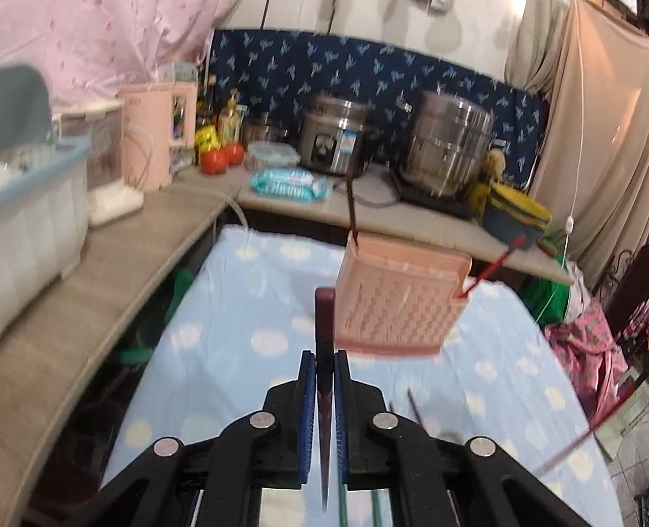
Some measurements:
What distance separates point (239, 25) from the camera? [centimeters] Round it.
Looks like 105 centimeters.
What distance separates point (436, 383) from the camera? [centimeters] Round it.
Looks like 40 centimeters.
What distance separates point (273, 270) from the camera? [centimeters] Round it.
Looks like 54 centimeters.
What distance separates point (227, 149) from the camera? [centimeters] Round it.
Looks like 92 centimeters.
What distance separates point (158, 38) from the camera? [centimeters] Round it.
Looks like 71 centimeters.
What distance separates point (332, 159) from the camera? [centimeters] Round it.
Looks like 97 centimeters.
